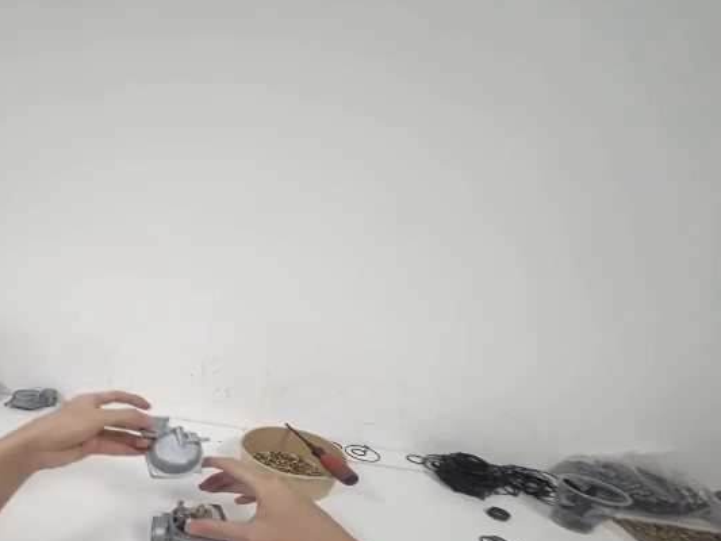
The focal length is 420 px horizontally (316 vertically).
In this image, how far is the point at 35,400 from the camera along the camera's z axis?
53.9 cm

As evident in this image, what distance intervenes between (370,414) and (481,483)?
18.4 centimetres

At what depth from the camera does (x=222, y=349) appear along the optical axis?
672 mm

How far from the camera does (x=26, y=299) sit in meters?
0.852

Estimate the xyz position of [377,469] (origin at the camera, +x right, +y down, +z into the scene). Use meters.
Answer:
(0.037, 0.397, 0.645)

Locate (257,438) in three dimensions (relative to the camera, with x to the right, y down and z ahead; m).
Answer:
(-0.137, 0.334, 0.595)

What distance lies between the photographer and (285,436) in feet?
2.016

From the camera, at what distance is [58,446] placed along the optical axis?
0.889 ft

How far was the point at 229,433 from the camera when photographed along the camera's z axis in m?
0.640

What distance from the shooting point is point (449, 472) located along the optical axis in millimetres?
654

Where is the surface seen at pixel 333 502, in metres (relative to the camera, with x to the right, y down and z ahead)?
(-0.018, 0.397, 0.523)

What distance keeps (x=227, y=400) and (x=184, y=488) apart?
21.4 cm

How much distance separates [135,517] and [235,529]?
164mm

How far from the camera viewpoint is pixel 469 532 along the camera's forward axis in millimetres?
536

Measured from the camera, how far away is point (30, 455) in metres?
0.248
